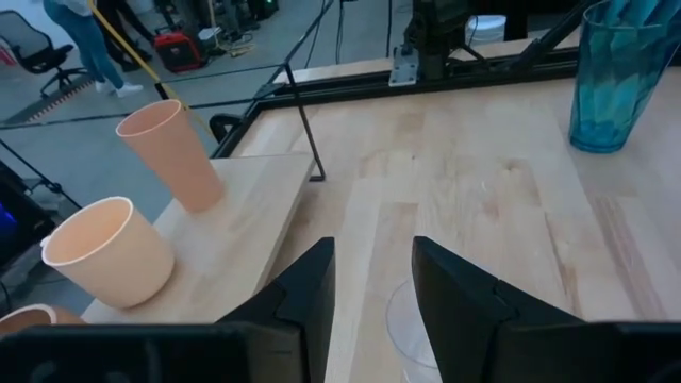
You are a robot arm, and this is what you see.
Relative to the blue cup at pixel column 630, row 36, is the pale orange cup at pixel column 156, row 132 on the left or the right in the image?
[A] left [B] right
A
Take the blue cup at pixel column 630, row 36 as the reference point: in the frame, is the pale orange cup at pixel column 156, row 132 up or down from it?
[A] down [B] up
A
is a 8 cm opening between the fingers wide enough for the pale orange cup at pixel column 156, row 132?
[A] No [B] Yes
B
